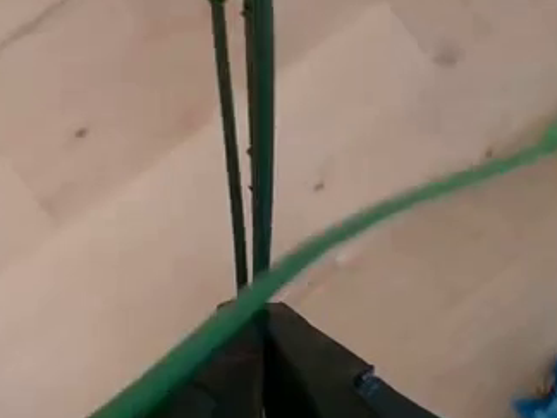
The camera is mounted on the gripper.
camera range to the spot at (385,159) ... 0.283 m.
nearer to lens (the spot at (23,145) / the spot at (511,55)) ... The spot at (23,145).
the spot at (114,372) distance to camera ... 0.252 m.
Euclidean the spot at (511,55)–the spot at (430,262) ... 0.111 m.
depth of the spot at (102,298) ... 0.255 m.
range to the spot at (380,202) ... 0.280 m.
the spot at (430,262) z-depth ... 0.282 m.
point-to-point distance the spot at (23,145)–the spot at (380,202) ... 0.175 m.
